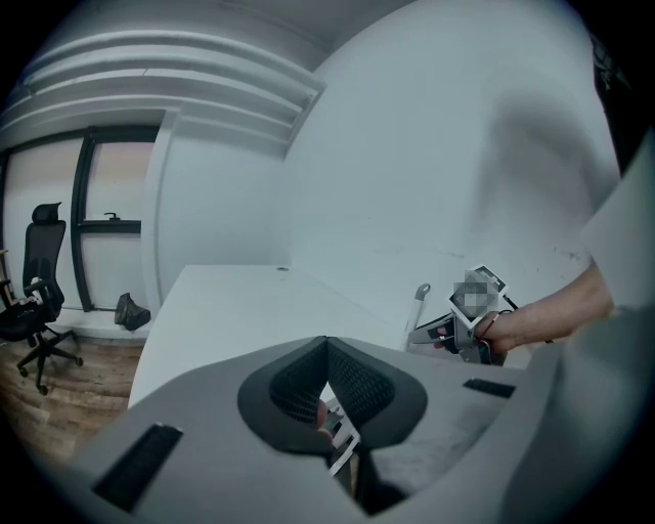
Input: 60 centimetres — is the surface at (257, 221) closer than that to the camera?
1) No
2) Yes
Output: 1
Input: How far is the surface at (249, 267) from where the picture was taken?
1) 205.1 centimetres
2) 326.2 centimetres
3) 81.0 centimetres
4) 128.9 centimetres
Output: 3
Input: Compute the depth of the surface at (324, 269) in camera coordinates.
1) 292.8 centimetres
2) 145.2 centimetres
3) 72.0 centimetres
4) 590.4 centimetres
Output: 3
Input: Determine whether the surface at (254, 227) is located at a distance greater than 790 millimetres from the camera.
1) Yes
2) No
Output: 1
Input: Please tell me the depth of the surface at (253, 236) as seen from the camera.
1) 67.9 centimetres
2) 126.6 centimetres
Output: 2
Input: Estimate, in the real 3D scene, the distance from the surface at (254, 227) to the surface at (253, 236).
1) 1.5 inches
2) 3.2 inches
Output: 2
